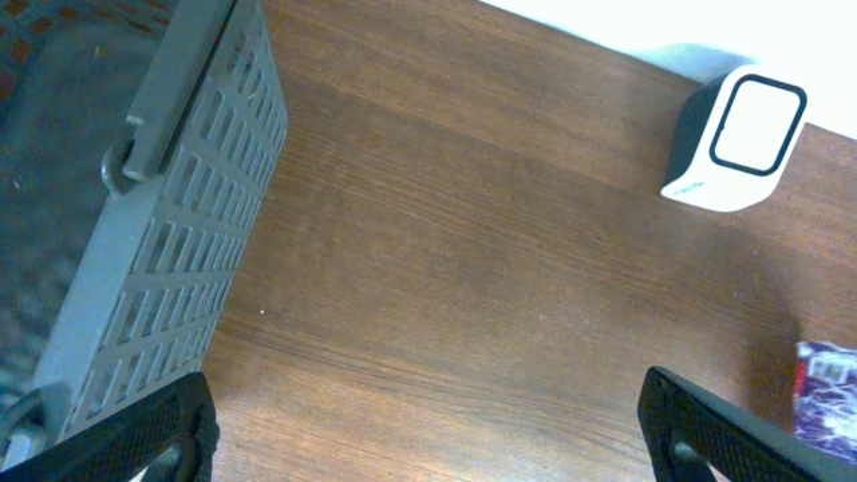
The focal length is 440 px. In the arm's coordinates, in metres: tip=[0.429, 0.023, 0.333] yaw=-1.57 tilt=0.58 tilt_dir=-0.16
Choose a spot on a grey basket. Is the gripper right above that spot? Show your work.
Grey basket: pixel (189, 135)
Where the gripper would land: (394, 314)
Offset right in the image: about -0.100 m
Offset up in the image: about 0.093 m
Image right, in the arm's axes = (cos(yaw), sin(yaw)) = (cos(-1.57), sin(-1.57)) = (0.001, -1.000)
Image up, in the arm's axes = (-sin(yaw), cos(yaw)) = (1.000, 0.001)
Move = offset right * image right + offset up * image up = -0.100 * (0.001, -1.000) + 0.093 * (1.000, 0.001) = (0.093, 0.100) m
Target = tip + move = (0.429, 0.023) + (0.093, 0.100) = (0.522, 0.123) m
Length of the move = sqrt(0.093^2 + 0.100^2) = 0.137 m
Lined up (within 0.02 m)? 0.137 >= 0.02, so no
